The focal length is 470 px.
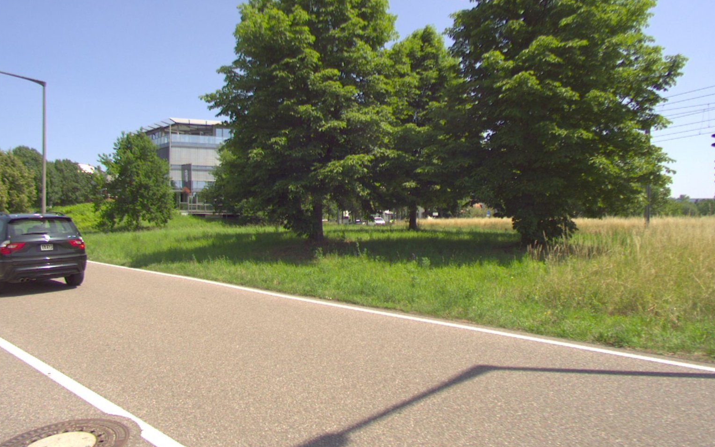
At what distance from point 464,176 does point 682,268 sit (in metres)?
6.56

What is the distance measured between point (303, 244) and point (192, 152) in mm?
56692

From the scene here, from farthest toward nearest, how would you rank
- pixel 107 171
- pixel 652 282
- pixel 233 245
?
pixel 107 171 → pixel 233 245 → pixel 652 282

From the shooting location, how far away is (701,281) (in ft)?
25.0

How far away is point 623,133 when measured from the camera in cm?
1212

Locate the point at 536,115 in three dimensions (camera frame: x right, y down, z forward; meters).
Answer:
(5.02, -2.97, 13.28)

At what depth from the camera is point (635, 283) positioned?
7.38m

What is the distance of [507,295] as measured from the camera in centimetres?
851

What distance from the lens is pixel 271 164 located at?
1392cm

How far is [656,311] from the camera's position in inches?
274

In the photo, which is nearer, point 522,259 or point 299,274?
point 299,274

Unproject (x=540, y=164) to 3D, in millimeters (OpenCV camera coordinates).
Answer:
(4992, -1575, 12905)

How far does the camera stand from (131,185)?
4444cm

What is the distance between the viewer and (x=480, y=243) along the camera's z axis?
16.5 metres

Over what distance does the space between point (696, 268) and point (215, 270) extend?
10431mm

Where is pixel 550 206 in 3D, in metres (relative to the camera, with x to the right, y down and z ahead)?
(5.65, -0.48, 13.92)

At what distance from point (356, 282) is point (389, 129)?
22.1ft

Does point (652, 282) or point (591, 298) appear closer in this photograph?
point (591, 298)

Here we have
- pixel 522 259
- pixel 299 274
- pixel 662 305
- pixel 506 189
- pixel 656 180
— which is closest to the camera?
pixel 662 305

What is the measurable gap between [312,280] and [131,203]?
3914cm

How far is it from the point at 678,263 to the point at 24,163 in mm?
76023

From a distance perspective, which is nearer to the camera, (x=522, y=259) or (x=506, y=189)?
(x=522, y=259)

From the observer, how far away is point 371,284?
29.5 feet
